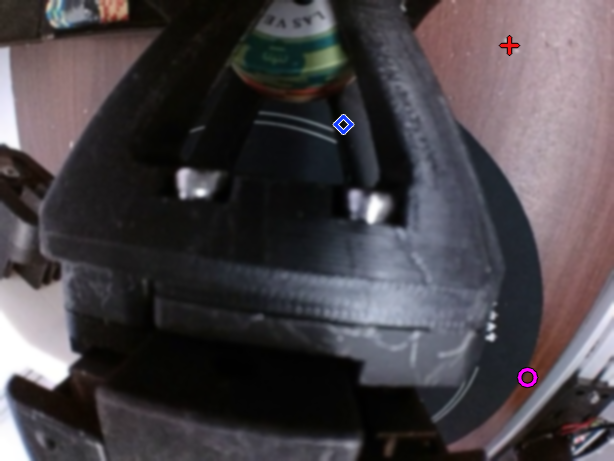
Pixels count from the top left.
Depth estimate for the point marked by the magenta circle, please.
22.2 cm.

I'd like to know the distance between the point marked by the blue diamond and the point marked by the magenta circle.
27.9 cm.

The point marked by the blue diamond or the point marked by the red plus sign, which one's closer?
The point marked by the blue diamond.

